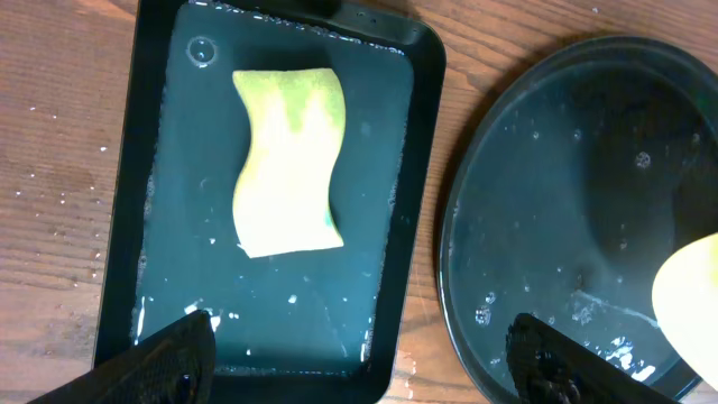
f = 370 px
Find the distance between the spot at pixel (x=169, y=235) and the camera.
246 millimeters

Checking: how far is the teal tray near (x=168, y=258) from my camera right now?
247 millimeters

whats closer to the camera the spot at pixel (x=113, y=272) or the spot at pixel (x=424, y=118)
The spot at pixel (x=113, y=272)

